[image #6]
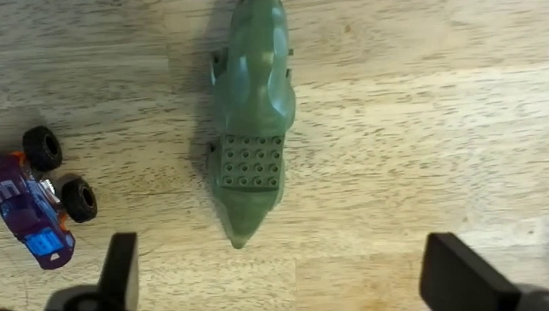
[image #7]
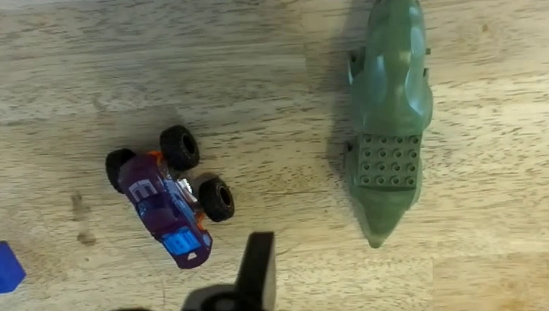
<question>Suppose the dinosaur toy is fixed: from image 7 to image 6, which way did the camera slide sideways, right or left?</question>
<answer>right</answer>
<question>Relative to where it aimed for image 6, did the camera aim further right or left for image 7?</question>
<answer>left</answer>
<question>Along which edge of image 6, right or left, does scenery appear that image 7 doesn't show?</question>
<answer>right</answer>
